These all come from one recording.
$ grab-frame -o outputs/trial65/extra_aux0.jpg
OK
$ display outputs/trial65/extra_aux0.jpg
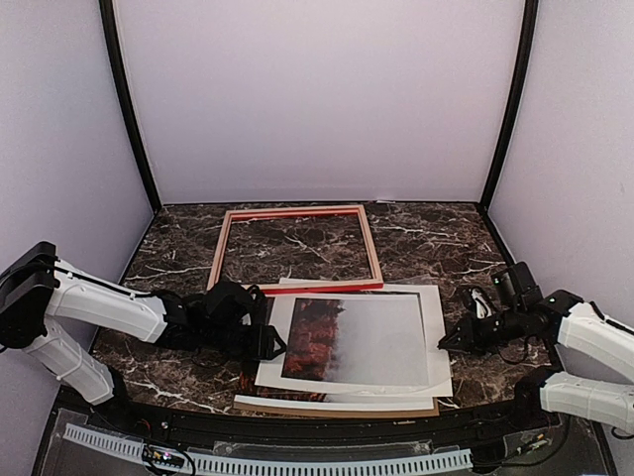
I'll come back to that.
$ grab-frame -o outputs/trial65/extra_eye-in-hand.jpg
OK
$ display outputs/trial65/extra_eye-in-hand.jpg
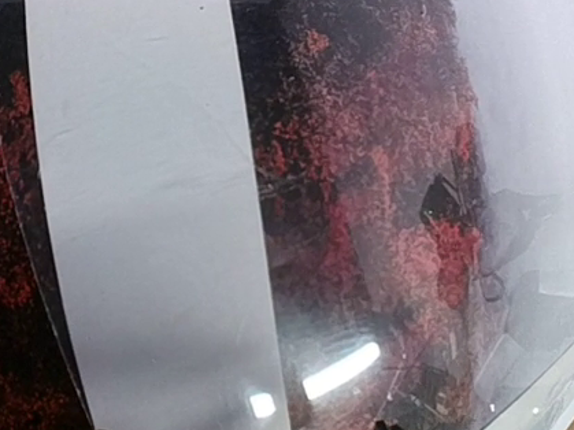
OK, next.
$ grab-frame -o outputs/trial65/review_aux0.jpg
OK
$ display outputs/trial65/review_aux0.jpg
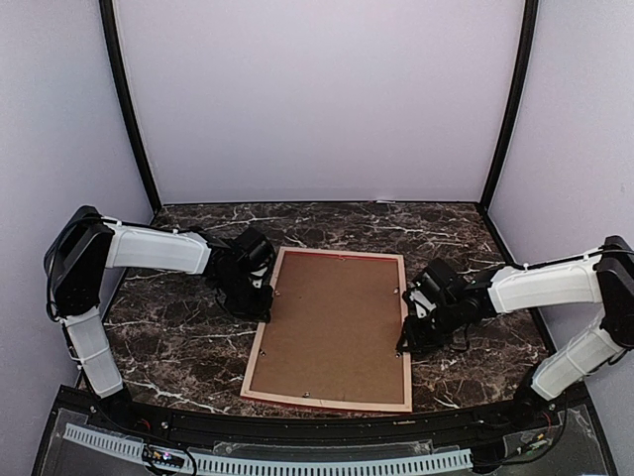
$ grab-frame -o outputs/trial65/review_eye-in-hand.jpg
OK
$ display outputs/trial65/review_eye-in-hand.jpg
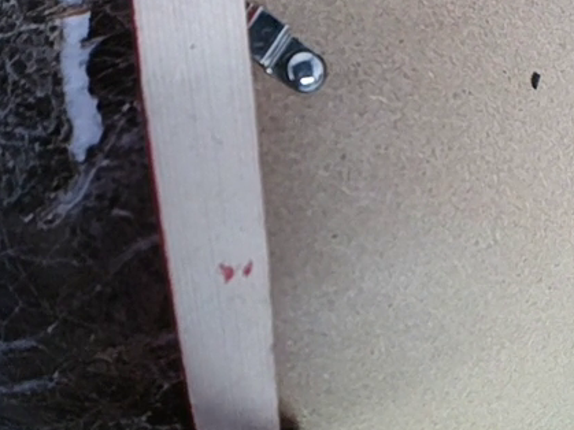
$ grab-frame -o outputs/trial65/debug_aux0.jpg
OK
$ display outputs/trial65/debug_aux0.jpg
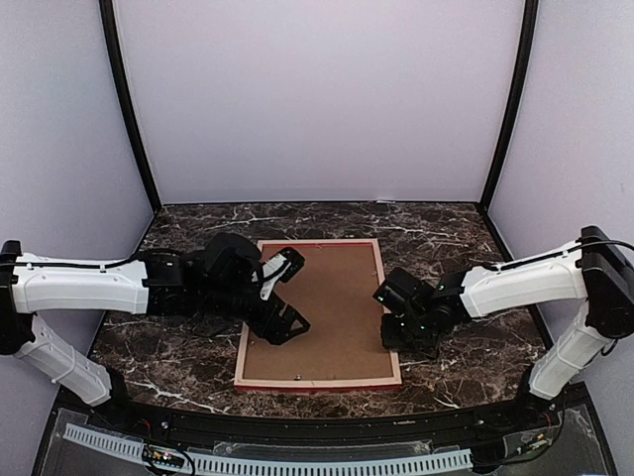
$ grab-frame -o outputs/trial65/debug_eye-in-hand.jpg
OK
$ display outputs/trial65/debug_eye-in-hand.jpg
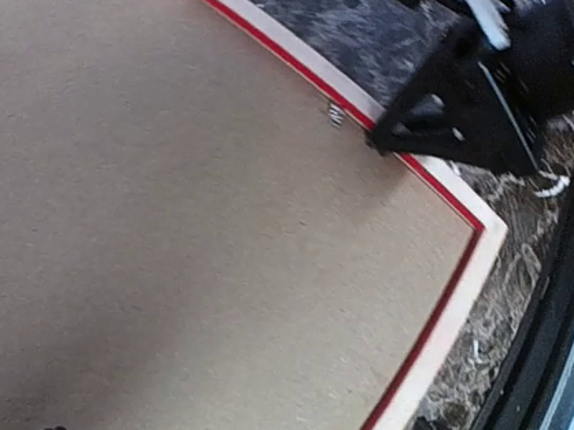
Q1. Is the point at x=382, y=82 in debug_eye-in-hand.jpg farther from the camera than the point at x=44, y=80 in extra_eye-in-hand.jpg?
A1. Yes.

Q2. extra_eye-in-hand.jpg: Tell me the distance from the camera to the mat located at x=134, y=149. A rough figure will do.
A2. 10 centimeters.

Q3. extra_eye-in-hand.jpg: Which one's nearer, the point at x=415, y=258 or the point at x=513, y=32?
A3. The point at x=415, y=258.

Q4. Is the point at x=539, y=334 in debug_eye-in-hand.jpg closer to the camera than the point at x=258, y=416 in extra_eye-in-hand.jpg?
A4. No.

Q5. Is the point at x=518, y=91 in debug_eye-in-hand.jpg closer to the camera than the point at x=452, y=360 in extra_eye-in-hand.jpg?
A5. No.

